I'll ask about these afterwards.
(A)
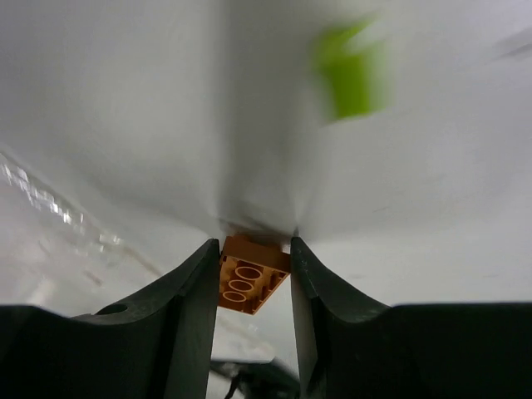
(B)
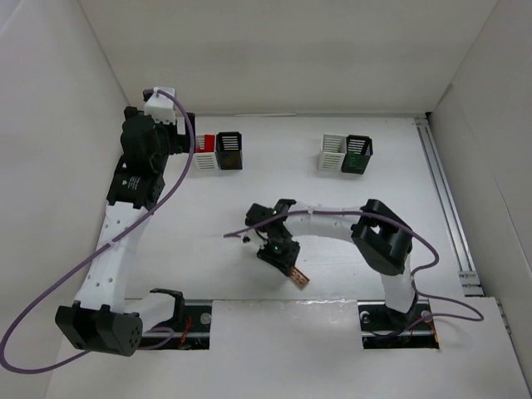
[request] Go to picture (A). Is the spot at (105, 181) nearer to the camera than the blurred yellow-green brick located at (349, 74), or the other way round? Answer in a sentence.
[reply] Between the blurred yellow-green brick located at (349, 74) and the spot at (105, 181), the one closer to the camera is the blurred yellow-green brick located at (349, 74).
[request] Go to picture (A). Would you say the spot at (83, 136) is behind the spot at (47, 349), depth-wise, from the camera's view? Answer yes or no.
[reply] Yes
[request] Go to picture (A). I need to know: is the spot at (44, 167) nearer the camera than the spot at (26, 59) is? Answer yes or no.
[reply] No
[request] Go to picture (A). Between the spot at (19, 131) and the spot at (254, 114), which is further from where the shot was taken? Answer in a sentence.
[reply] For the spot at (254, 114) versus the spot at (19, 131), the deeper object is the spot at (19, 131).
